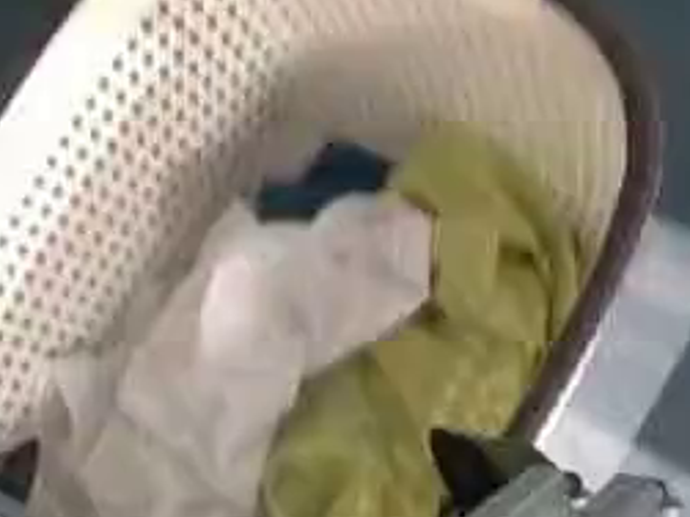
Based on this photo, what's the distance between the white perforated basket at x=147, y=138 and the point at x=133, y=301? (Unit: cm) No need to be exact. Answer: 11 centimetres
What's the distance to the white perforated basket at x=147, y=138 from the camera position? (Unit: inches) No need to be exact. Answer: 20 inches
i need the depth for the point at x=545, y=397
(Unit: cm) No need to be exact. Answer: 36 centimetres
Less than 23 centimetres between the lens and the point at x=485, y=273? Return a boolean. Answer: false
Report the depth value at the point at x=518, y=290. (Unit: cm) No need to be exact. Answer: 45 centimetres
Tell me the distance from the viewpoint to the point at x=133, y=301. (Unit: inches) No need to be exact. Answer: 22 inches
